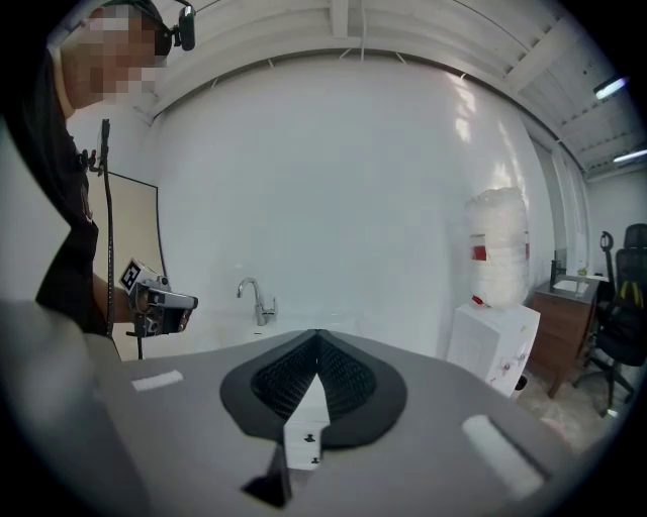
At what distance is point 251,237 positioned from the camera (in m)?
0.79

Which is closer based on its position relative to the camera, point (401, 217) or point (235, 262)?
point (401, 217)

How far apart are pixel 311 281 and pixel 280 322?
0.28 meters

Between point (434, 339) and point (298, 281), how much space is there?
88.0 cm

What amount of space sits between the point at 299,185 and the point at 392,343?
1.01 meters

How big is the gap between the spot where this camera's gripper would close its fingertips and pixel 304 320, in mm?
734

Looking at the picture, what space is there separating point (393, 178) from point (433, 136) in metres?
0.46

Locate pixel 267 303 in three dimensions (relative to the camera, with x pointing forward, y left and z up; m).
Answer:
(0.792, 0.284, -0.254)

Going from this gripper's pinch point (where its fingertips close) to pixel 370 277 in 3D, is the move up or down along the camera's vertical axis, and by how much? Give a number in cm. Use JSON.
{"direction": "down", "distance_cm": 5.0}

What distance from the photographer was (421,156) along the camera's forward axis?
2.286 feet

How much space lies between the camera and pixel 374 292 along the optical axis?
750 millimetres

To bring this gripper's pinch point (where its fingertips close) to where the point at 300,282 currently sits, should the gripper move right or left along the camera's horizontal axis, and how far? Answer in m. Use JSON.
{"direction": "left", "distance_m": 0.090}

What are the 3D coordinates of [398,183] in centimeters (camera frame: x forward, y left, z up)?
(71.8, -42.3, 39.4)

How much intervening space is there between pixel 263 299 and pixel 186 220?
2.482 feet

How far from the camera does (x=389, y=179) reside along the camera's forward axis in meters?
0.72

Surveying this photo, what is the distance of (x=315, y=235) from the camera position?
764 millimetres

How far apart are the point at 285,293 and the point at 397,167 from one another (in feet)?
3.01

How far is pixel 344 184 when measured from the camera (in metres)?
0.74

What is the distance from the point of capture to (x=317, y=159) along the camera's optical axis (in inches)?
29.48

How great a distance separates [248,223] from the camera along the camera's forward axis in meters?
0.79

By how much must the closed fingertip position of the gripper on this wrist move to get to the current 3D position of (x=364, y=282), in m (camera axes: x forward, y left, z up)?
(0.646, -0.234, -0.076)

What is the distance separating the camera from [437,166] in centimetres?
69.0

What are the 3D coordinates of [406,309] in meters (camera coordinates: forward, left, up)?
(0.737, -0.471, -0.285)
